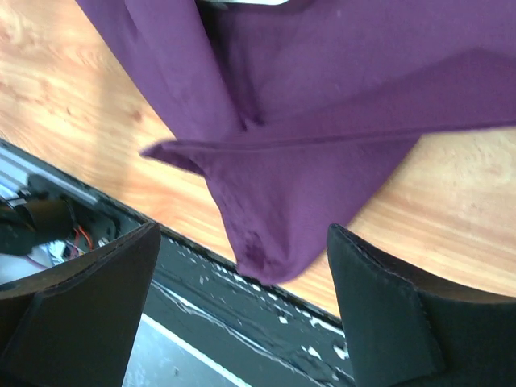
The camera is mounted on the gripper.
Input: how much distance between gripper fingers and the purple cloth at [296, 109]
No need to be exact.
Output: About 17 cm straight-line.
